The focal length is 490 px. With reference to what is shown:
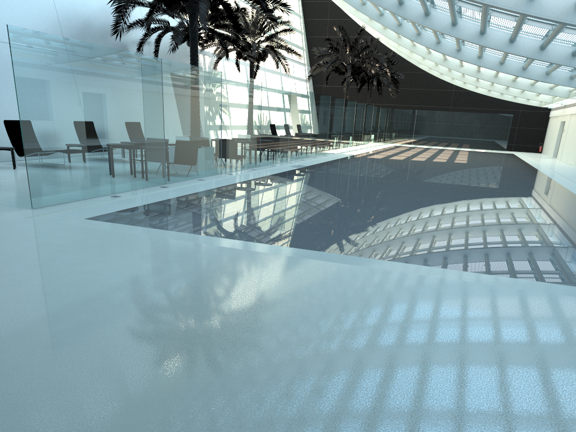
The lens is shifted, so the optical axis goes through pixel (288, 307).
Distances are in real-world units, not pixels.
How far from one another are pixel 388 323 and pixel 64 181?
6809 mm

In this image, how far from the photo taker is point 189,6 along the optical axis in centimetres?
1314

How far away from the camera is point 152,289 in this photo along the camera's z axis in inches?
186

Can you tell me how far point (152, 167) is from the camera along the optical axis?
10.8 metres

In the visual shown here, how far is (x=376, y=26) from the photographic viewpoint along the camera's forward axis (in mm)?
27579

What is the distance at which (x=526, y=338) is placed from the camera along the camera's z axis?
4087 millimetres

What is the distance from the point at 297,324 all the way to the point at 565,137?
31812mm

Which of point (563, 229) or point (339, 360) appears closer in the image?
point (339, 360)

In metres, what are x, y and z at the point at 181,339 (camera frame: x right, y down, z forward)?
(-0.81, 0.24, 3.73)

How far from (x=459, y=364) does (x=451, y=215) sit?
6.86 m

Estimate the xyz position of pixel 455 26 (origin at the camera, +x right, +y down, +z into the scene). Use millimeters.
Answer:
(5501, -9192, 16068)

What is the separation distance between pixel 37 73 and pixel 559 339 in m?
8.12

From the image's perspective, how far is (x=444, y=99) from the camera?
3889cm

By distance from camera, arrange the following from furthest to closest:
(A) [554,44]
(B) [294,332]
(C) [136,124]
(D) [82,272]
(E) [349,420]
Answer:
(A) [554,44] → (C) [136,124] → (D) [82,272] → (B) [294,332] → (E) [349,420]

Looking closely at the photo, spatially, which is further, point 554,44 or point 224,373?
point 554,44

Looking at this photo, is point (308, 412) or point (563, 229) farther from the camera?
point (563, 229)

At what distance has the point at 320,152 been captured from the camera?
23059 mm

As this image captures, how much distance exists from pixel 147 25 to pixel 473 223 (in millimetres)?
11595

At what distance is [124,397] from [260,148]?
14.6 m

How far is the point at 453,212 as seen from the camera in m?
10.1

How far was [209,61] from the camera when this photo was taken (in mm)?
25391

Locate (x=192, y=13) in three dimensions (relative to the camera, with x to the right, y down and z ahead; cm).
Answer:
(-258, -795, 1328)

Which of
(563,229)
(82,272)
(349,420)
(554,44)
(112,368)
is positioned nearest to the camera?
(349,420)
